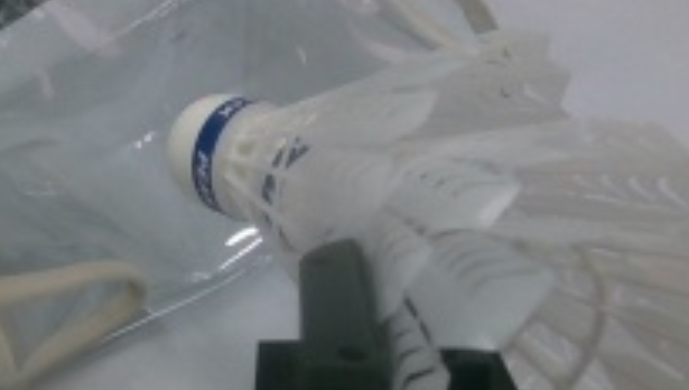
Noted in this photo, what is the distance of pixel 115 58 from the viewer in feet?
1.338

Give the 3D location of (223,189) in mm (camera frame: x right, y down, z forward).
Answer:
(-28, -1, 170)

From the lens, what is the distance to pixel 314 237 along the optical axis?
139 millimetres

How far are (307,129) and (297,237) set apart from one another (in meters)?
0.028

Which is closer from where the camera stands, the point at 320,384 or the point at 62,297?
the point at 320,384

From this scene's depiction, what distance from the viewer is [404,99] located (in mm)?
164

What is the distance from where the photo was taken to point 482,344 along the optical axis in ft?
0.286

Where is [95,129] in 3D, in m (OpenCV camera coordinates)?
(-0.127, -0.033, 0.368)

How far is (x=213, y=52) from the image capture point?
39.2 cm

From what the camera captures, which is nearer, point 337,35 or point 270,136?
point 270,136

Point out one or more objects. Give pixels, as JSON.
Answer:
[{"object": "clear bag", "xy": [95, 68]}]

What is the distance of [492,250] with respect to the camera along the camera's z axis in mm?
111

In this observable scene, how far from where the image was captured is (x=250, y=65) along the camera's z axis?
37.8 centimetres

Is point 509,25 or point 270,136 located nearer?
point 270,136

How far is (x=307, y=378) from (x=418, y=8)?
309 mm

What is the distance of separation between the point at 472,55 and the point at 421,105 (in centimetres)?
2.3

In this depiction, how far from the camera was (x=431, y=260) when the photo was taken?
0.350ft

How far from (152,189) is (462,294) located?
252mm
